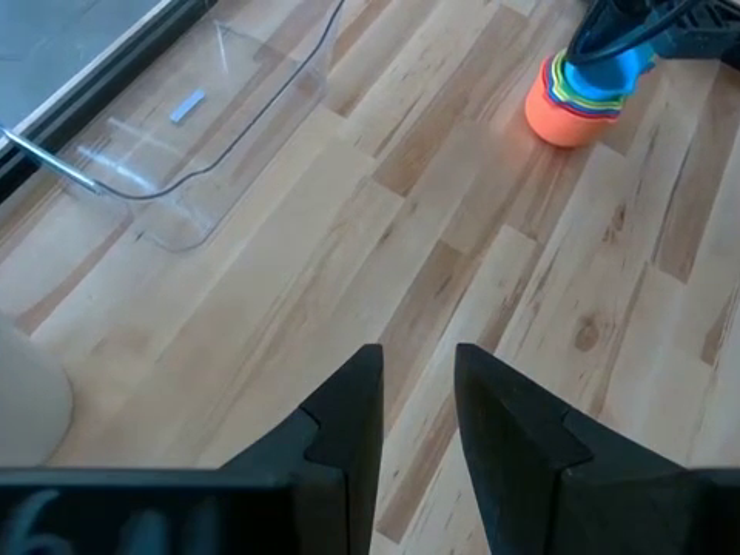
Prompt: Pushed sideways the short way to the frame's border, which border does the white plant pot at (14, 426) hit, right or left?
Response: left

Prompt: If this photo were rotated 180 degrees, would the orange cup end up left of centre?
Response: yes

